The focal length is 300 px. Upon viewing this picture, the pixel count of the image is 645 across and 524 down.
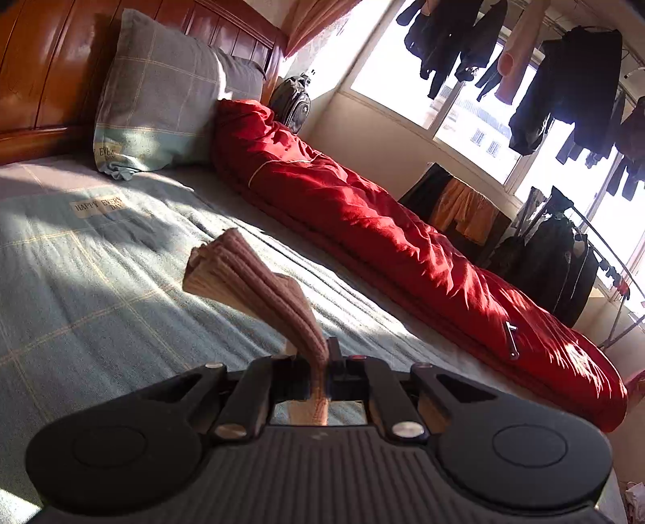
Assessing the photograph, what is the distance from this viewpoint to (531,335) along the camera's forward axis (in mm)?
696

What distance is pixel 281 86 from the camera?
132.9cm

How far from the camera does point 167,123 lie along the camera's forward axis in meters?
0.579

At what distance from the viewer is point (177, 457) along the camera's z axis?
0.155 feet

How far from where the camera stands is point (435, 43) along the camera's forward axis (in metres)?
1.263

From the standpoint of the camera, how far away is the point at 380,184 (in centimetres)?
217.7

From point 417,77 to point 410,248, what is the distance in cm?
196.2

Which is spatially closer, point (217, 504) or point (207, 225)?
point (217, 504)

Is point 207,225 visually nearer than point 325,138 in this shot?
Yes

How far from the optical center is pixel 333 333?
1.483 ft

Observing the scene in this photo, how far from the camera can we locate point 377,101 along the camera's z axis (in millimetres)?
2052

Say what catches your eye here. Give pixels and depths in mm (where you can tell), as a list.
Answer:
- red duvet (382,242): 688 mm
- wooden headboard (48,81)
- checked pillow (161,101): 528 mm
- backpack (292,102): 1344 mm

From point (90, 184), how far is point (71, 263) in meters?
0.248

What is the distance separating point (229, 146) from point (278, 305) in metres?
0.757

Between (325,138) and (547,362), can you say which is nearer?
(547,362)

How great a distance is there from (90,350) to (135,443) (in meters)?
0.239

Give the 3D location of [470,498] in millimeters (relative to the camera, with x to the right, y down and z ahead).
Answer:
(27, 40, 37)

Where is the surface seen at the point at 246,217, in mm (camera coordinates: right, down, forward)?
(-162, -122, 653)
